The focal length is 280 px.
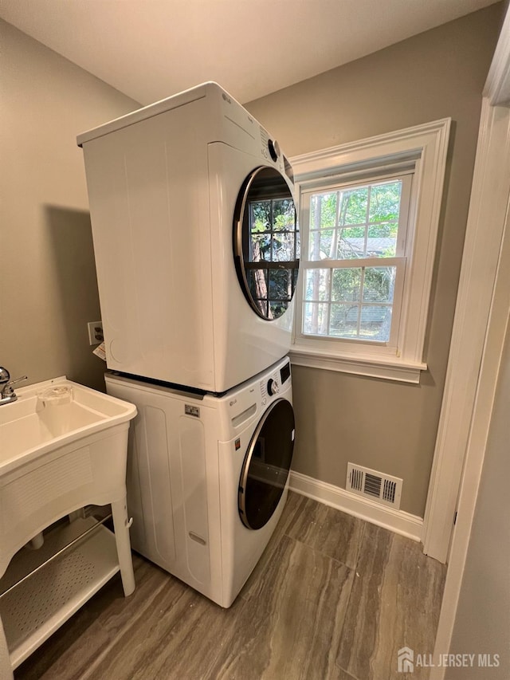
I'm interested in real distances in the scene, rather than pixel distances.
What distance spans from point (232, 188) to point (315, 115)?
1008 mm

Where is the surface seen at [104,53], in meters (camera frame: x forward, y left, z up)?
(1.26, 0.69, 1.31)

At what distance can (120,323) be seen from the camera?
1.16 metres

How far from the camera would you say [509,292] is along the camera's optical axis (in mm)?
760

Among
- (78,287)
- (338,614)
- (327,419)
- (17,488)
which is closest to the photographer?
(17,488)

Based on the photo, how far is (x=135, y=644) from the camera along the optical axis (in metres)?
1.05

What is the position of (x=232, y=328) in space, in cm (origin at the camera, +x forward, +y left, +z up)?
(94, 8, 4)

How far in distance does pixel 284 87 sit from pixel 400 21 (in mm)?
584

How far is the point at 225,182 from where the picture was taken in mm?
833

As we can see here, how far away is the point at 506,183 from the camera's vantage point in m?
1.05

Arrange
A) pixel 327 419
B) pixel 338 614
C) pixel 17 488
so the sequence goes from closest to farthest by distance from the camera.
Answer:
pixel 17 488, pixel 338 614, pixel 327 419

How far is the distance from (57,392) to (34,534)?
0.54 m

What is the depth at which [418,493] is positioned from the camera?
1.47 meters

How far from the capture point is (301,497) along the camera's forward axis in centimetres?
182

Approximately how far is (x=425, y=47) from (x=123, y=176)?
1385mm

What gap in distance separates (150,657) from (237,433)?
2.93 ft

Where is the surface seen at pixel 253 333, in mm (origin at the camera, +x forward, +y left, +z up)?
(1069, 5, 25)

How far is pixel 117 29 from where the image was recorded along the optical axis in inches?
45.0

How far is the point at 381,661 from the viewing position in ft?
3.34

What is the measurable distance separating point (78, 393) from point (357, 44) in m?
2.00

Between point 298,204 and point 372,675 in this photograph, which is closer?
point 372,675

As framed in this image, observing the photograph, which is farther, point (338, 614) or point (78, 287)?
point (78, 287)

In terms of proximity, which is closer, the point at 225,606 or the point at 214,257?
the point at 214,257
